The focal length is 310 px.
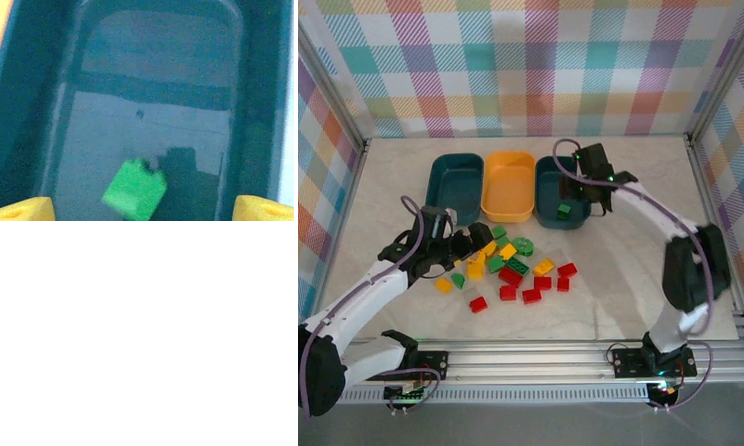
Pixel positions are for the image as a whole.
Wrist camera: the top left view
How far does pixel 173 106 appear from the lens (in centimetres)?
22.7

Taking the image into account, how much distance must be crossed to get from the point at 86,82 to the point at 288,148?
154 millimetres

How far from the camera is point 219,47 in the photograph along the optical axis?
0.229 metres

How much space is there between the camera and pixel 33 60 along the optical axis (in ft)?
0.686

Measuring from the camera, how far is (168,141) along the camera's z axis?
0.224 metres

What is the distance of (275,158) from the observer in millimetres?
151

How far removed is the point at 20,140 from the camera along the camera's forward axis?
0.205 m

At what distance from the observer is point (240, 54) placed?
0.225 metres

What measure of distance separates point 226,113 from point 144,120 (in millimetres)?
60

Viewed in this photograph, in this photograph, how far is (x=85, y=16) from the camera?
0.802 ft

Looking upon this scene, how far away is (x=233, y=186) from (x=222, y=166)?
0.016m

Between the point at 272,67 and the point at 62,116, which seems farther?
the point at 62,116

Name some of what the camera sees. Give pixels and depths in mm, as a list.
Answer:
- green brick (135, 192): 192 mm

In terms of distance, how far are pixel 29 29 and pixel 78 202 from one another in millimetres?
126

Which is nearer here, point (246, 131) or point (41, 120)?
point (246, 131)

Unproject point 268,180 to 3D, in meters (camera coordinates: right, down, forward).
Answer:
(0.059, 0.034, 0.150)

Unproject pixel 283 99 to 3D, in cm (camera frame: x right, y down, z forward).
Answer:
(6.9, -0.6, 15.6)

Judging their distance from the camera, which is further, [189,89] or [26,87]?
[189,89]
